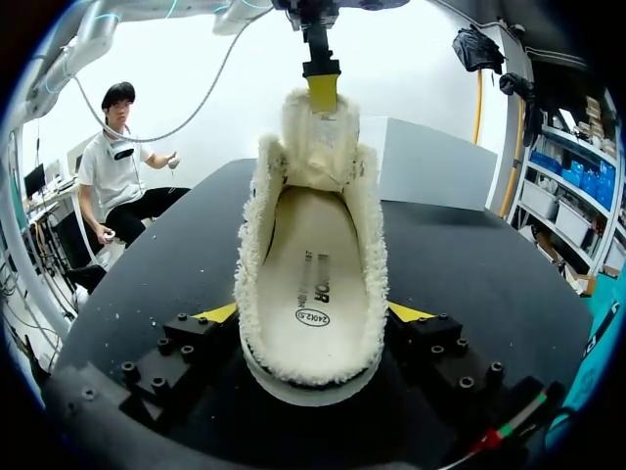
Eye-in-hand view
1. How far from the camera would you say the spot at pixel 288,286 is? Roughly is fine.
0.11 m
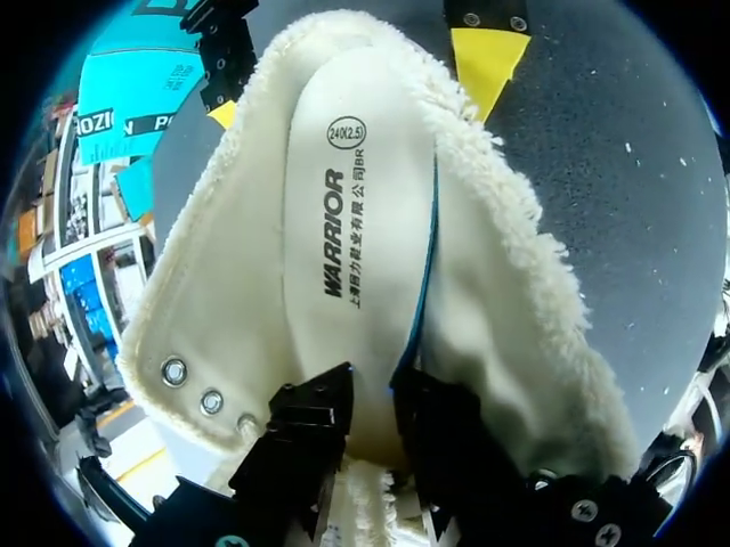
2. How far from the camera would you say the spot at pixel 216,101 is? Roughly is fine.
0.06 m
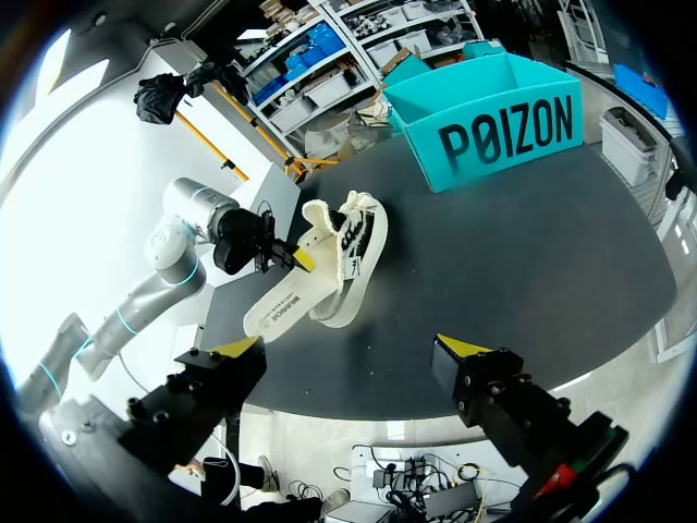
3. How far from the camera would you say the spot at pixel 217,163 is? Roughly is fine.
1.66 m
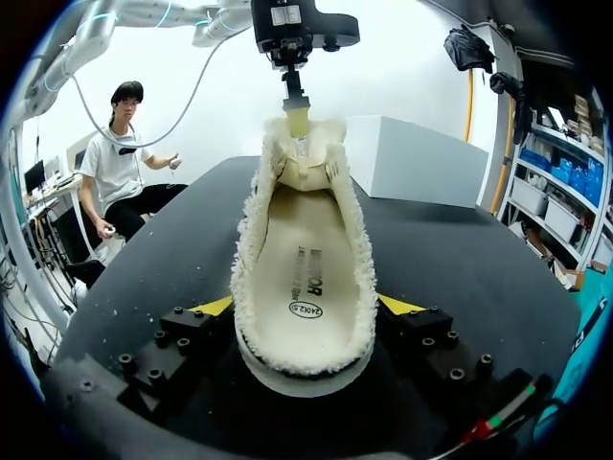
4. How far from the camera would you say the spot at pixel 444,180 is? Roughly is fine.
0.32 m
